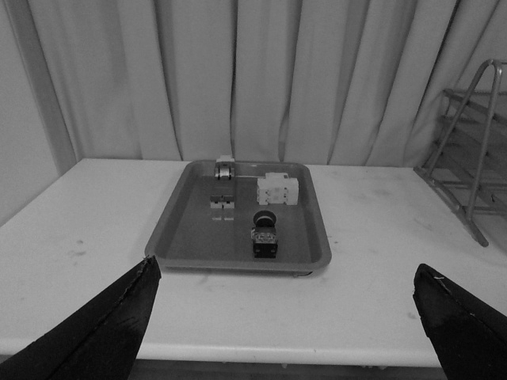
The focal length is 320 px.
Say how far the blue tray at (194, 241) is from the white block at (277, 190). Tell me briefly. They're about 18.1 centimetres apart.
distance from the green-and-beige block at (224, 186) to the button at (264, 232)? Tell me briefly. 16.3 centimetres or so.
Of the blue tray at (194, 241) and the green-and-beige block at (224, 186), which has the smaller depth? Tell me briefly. The blue tray is closer to the camera.
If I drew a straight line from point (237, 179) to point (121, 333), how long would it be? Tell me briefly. Roughly 61.7 centimetres in a straight line.
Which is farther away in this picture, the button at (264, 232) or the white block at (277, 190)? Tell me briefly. The white block, it's more distant.
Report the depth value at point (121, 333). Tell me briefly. I'd say 7.8 centimetres.
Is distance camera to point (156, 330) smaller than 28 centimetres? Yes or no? no
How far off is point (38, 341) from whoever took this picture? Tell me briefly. About 6.5 centimetres from the camera.
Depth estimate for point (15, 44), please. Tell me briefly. Roughly 57.1 centimetres.
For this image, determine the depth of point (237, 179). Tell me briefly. It's 69.1 centimetres away.
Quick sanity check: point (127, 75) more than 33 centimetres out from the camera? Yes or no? yes
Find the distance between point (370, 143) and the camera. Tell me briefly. Maybe 72.4 centimetres.
